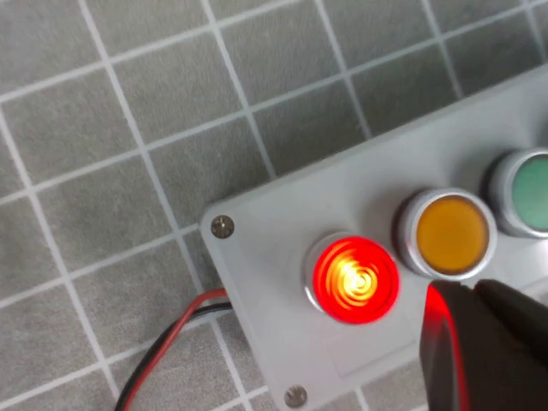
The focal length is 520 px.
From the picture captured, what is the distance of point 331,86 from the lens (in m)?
0.233

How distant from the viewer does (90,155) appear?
21.8cm

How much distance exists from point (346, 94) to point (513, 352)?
0.165 meters

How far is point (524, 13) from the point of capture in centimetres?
24.7

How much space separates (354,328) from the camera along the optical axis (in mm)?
164

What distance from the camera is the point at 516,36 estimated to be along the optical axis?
9.70 inches

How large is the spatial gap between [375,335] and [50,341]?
13.3 centimetres

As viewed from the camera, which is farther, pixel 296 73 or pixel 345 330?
pixel 296 73

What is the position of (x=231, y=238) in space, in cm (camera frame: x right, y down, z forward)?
(-1.1, 0.8, 15.9)

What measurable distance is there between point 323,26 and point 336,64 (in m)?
0.018

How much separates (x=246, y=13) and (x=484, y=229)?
0.139m

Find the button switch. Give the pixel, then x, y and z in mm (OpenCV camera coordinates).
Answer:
(355, 277), at (24, 19, 146)

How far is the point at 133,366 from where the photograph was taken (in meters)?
0.219

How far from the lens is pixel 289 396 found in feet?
0.532

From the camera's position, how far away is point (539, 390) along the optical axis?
7.7 centimetres

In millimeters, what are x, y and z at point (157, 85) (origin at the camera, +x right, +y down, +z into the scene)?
(-48, -54, 223)

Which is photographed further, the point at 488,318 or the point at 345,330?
the point at 345,330

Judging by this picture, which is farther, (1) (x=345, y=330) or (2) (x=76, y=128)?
(2) (x=76, y=128)
